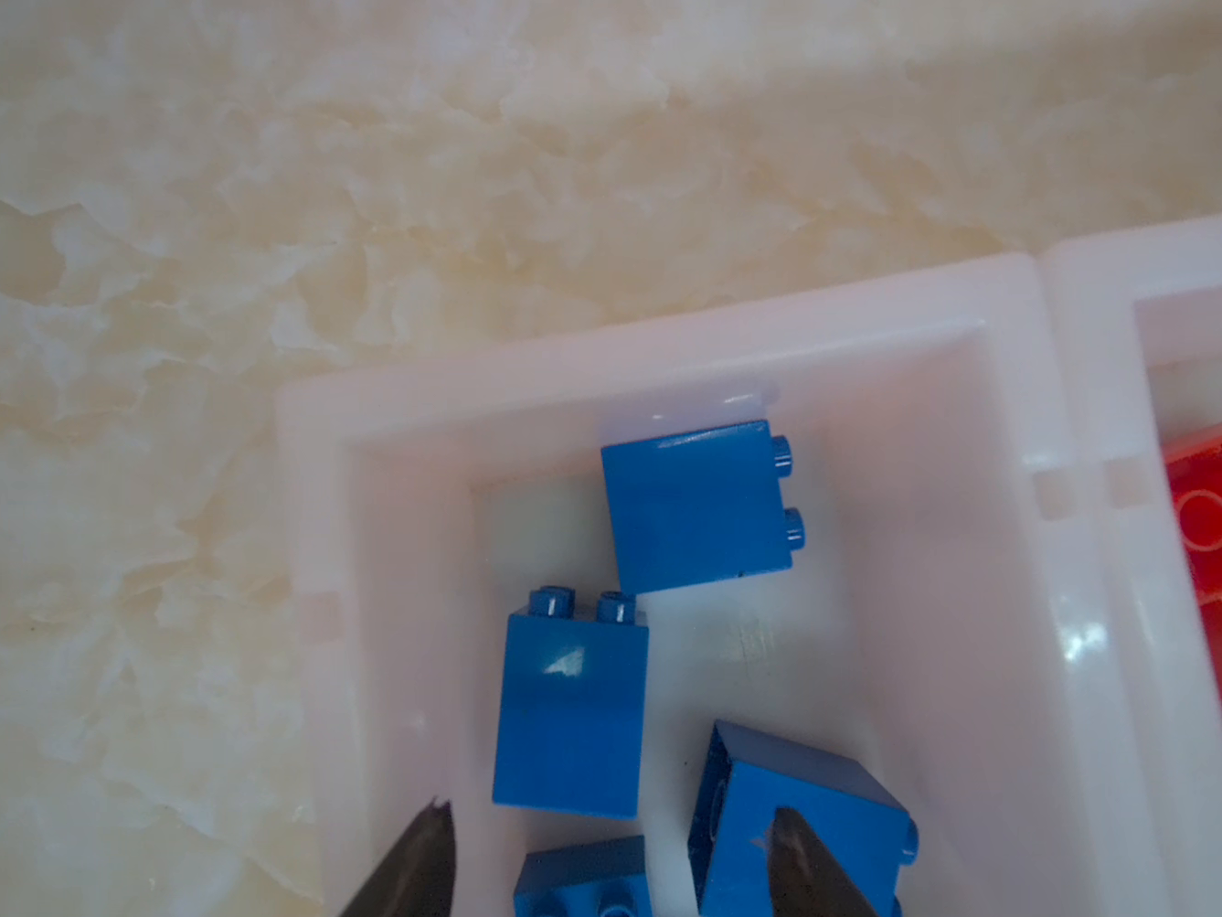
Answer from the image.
<question>width of the blue brick at pixel (577,663) less than 0.015 meters?</question>
<answer>Nope.</answer>
<question>Starting at the blue lego at pixel (692,487) in the picture, would you move down or up to reach the blue brick at pixel (577,663)?</question>
<answer>down</answer>
